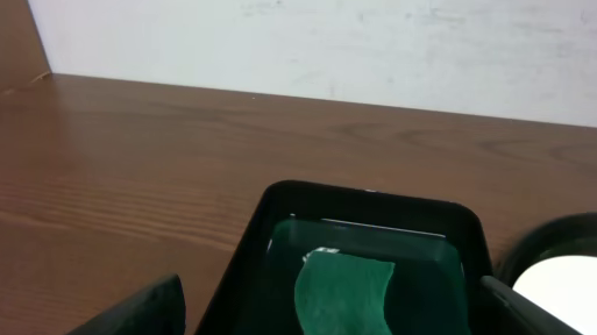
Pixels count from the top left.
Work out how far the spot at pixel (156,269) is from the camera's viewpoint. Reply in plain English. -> Roughly 320 mm from the viewpoint.
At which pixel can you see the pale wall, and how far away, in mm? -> (419,22), 513 mm
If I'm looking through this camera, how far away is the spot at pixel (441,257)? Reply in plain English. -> Its depth is about 323 mm.
